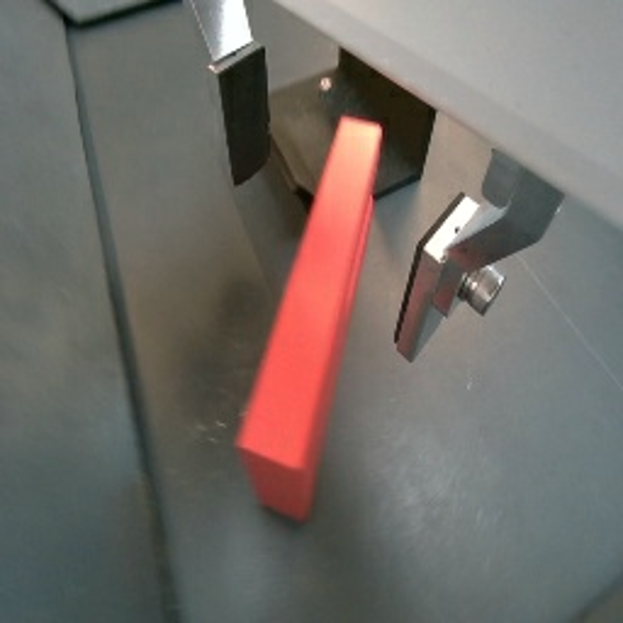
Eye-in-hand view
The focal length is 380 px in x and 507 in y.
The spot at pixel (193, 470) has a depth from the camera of 20 centimeters.
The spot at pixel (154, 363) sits 22 centimeters from the camera.
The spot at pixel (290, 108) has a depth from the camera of 31 centimeters.
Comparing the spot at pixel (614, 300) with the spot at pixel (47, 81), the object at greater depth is the spot at pixel (47, 81).
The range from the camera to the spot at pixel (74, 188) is 26 centimeters.
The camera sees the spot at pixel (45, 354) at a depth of 18 centimeters.
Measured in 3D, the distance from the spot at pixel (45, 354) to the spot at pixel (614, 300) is 33 centimeters.
